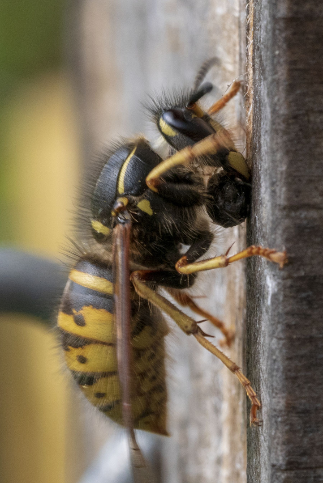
From the image, estimate how long the wasp really is. I need it in mm. Answer in a sentence. The true length of the wasp, not its pixel size, is 16 millimetres.
How far is the wasp from me, looking through this camera? I need it in mm. Answer in a sentence. The wasp is at a depth of 33 millimetres.
